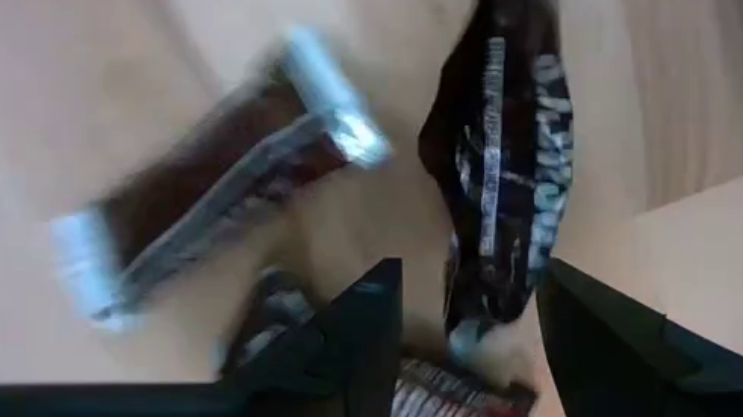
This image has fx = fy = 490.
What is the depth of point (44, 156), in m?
0.113
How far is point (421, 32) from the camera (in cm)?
10.8
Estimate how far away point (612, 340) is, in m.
0.074
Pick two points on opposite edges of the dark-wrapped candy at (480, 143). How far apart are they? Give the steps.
Physical span ~ 3.4 cm
Edge pixels: (418, 143), (572, 143)
Span in the image = 572 - 418 = 154 px
